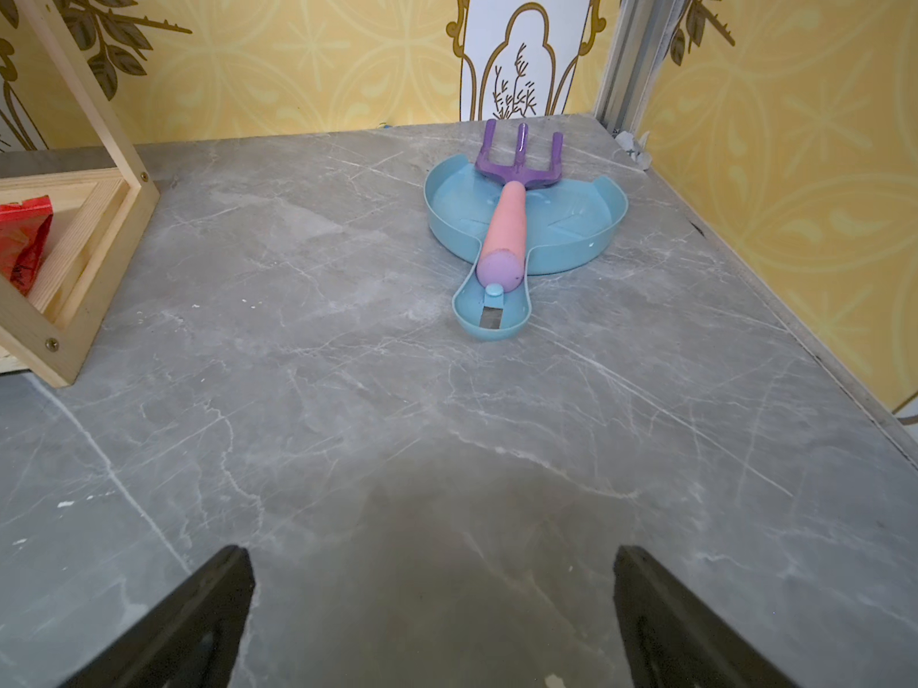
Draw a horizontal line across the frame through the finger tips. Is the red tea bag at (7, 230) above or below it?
above
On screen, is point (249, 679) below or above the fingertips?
below
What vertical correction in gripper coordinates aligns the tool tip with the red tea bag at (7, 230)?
up 4.4 cm
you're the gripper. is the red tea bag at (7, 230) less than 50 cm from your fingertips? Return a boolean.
true
